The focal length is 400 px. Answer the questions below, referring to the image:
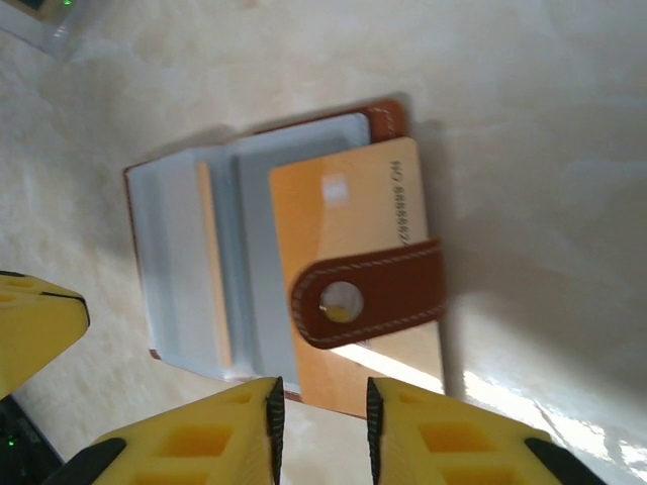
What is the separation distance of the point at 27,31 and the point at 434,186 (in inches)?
9.91

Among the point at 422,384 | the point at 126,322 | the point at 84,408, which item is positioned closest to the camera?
the point at 422,384

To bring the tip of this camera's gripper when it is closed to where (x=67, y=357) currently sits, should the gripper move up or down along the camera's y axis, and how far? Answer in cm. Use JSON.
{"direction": "down", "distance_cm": 5.1}

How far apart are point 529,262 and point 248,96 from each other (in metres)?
0.116

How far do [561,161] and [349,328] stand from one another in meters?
0.066

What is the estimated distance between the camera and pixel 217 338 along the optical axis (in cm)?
16.8

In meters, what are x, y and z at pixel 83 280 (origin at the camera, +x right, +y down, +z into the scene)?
(-0.164, 0.023, 0.270)

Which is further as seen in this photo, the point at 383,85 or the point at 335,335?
the point at 383,85

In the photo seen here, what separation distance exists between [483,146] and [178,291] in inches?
5.51

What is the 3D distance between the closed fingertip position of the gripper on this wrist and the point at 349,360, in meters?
0.038

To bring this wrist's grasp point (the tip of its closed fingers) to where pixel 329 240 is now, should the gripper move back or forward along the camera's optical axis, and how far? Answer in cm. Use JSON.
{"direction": "forward", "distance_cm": 3.4}

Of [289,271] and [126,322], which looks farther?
[126,322]

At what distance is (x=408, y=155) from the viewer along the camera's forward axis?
110mm

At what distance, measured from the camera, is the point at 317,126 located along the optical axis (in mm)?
132

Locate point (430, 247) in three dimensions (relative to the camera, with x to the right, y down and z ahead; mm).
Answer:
(28, 0, 104)

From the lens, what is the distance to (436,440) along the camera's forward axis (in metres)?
0.070

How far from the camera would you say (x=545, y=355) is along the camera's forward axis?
0.104m

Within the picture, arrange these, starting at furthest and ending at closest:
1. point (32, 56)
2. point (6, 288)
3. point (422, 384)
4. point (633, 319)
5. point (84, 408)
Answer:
point (84, 408)
point (32, 56)
point (6, 288)
point (422, 384)
point (633, 319)

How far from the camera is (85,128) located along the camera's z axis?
239mm

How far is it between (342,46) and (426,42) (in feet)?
0.095

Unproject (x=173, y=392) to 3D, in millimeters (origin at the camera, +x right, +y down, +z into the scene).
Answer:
(-83, 81, 219)

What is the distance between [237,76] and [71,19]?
0.448ft

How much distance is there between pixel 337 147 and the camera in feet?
0.415

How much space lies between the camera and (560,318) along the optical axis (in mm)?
101

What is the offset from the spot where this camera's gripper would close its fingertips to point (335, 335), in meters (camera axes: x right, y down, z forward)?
(0.002, -0.013, 0.007)

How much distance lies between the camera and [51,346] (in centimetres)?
15.2

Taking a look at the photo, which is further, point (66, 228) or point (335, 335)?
point (66, 228)
